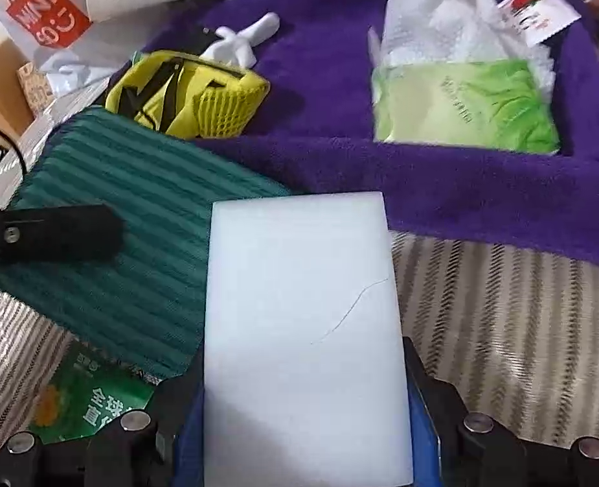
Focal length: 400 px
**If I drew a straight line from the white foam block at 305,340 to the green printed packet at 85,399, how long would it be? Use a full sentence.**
From the white foam block at 305,340 to the green printed packet at 85,399 it is 12.2cm.

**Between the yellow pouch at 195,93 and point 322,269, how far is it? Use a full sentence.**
The straight-line distance between point 322,269 and the yellow pouch at 195,93 is 14.7cm.

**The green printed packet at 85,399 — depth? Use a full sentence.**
The green printed packet at 85,399 sits 15.1cm from the camera.

